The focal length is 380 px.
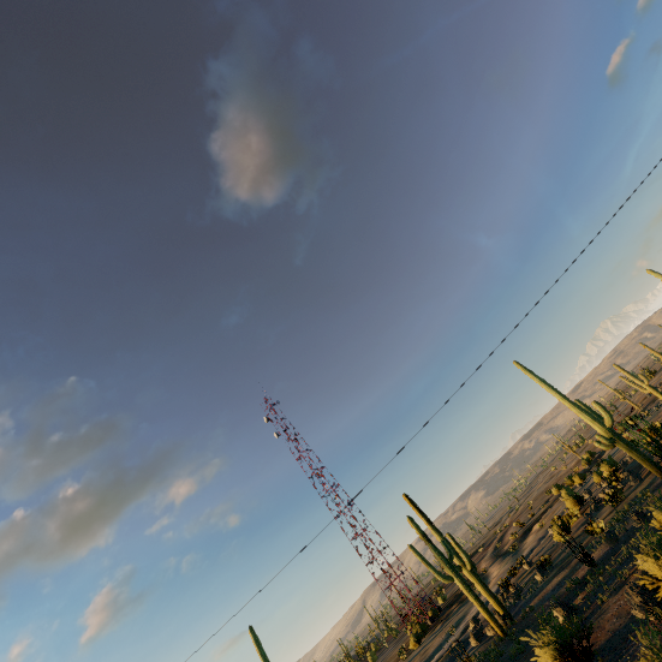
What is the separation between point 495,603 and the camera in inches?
1062

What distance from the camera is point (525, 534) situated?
237 feet

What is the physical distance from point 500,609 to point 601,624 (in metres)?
13.2

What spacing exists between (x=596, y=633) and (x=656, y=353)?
43136mm

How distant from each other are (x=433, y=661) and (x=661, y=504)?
3316cm

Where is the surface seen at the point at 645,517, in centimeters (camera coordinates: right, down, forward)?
(1664, 977, 2105)

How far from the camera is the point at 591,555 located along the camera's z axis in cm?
2414

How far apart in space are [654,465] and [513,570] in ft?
80.9

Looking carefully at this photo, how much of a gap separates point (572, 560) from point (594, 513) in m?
10.1

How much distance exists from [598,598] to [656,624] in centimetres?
565

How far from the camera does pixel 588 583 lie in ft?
67.6

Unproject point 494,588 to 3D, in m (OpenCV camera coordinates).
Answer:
(19.07, 29.86, 46.63)

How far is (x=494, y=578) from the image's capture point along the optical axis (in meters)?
55.5

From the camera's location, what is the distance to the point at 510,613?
1054 inches

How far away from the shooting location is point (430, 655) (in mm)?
43653

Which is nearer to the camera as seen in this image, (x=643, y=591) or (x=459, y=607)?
(x=643, y=591)

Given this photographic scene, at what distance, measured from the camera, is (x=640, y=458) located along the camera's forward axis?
74.8ft

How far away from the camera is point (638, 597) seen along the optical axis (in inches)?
516

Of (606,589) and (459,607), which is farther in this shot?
(459,607)

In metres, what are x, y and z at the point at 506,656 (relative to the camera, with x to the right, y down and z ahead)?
(9.32, 17.24, 21.41)

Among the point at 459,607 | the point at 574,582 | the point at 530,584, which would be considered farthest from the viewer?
the point at 459,607

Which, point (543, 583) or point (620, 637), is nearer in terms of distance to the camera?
point (620, 637)

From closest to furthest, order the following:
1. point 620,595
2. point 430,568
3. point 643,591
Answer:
point 643,591
point 620,595
point 430,568
